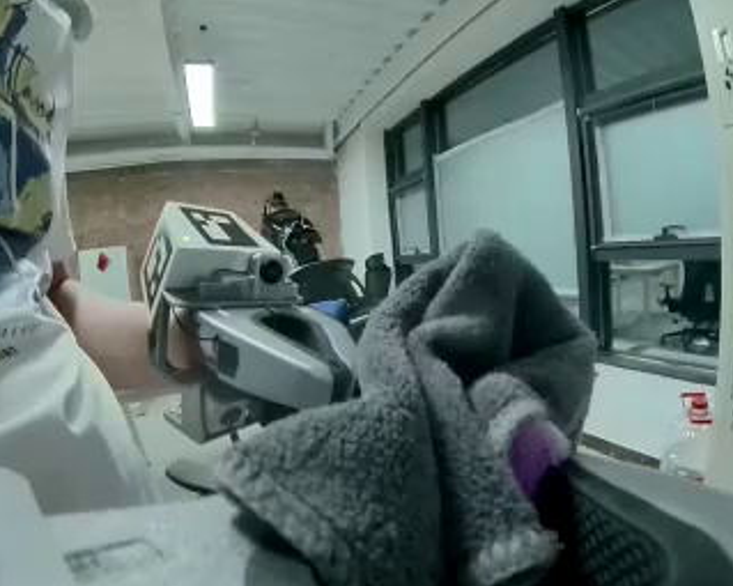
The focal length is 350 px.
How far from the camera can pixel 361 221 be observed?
4171mm

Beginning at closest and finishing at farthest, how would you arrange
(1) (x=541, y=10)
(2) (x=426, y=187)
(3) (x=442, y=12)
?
1. (1) (x=541, y=10)
2. (3) (x=442, y=12)
3. (2) (x=426, y=187)

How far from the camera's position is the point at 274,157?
173.17 inches

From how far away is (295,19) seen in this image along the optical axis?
2.243 metres

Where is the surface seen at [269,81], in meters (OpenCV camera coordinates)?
(-1.039, -1.976, 3.175)

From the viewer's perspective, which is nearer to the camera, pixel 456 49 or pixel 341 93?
pixel 456 49

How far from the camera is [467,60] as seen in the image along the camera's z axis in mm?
2329

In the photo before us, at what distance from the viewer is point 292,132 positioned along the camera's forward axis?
14.611 feet

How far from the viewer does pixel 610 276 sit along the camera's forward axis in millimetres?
1641

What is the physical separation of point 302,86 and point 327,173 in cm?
141.1

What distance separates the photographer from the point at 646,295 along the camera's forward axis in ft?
4.695

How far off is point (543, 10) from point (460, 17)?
0.571 meters

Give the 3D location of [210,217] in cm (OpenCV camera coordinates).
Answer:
(-11.8, -5.4, 26.6)

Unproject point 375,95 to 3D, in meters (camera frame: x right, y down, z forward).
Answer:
(-0.007, -1.952, 3.252)

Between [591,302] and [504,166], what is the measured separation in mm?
1211

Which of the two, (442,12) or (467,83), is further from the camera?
(467,83)

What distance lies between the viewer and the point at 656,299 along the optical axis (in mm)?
1384

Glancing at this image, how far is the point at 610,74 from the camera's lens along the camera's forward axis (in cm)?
139.5

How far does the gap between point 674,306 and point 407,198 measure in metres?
2.891

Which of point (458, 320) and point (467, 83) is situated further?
point (467, 83)

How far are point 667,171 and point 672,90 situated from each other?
404 millimetres

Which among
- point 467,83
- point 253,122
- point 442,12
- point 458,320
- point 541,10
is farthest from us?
point 253,122

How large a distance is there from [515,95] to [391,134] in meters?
1.976
